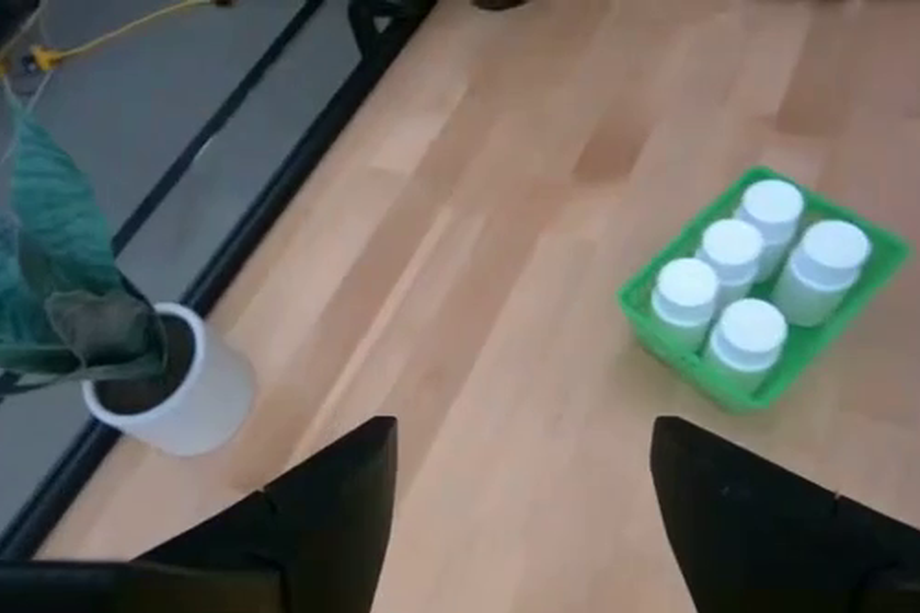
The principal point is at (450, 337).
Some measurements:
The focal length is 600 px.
### Estimate the offset from the camera to the bottle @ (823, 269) in cm, expressed along x right, y up, z forward.
[22.3, 4.1, 35.4]

